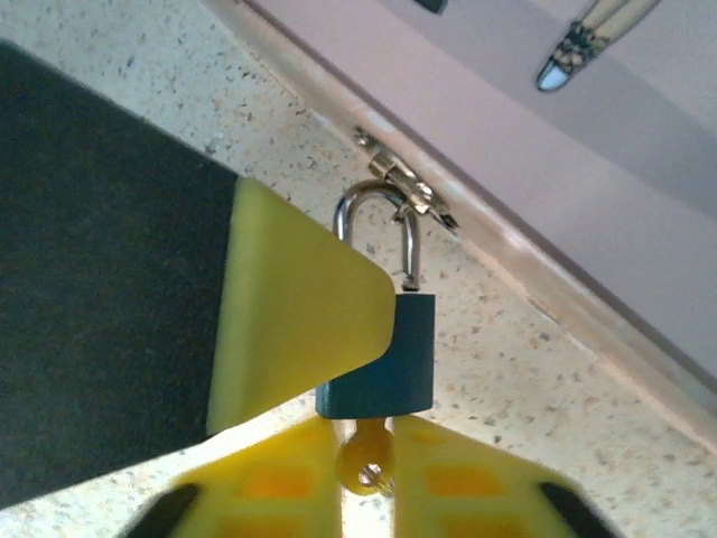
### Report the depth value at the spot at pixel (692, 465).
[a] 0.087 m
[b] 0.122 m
[b] 0.122 m

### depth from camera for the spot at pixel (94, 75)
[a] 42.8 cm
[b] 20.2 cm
[b] 20.2 cm

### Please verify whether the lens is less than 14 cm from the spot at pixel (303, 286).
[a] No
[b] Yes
[b] Yes

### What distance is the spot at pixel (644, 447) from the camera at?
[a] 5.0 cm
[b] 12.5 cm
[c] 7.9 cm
[b] 12.5 cm

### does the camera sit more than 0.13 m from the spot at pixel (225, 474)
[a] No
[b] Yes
[a] No

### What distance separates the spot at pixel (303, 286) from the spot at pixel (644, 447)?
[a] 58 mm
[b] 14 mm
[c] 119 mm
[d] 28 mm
[c] 119 mm

